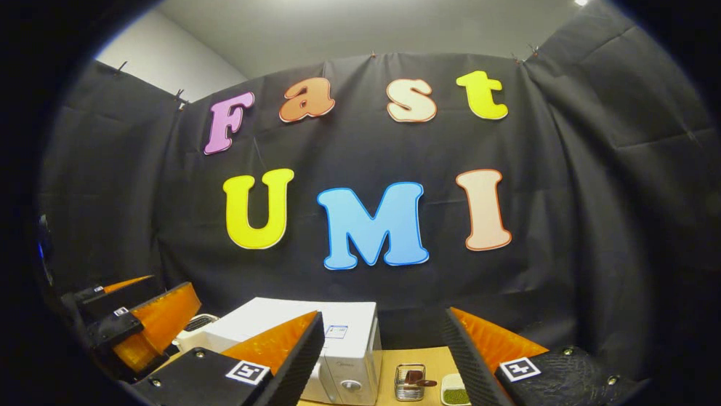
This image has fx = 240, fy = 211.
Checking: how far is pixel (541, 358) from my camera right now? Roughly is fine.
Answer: Roughly 0.05m
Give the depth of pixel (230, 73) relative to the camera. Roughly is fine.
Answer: Roughly 1.72m
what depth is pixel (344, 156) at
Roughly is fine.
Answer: Roughly 0.78m
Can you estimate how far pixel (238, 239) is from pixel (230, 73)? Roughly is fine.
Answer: Roughly 2.11m
